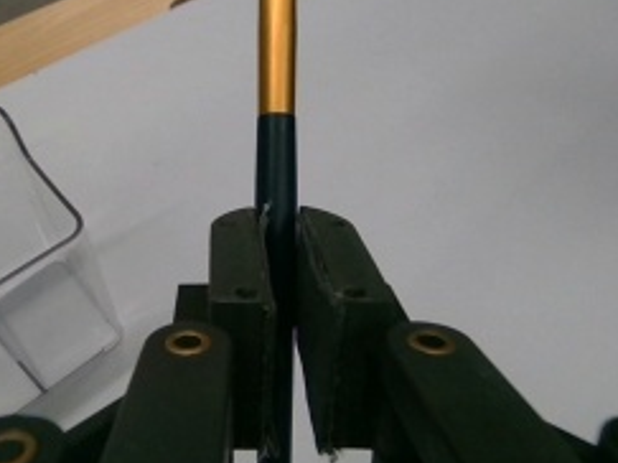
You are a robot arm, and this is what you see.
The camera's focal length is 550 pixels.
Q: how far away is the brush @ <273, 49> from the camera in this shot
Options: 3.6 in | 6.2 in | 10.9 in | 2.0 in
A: 3.6 in
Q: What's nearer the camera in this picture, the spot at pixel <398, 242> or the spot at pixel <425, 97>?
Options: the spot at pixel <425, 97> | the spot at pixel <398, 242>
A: the spot at pixel <398, 242>
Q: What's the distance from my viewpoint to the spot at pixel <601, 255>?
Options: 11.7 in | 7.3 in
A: 11.7 in
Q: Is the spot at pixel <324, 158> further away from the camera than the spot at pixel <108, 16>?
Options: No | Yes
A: No
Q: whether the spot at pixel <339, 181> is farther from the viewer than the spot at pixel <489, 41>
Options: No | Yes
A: No
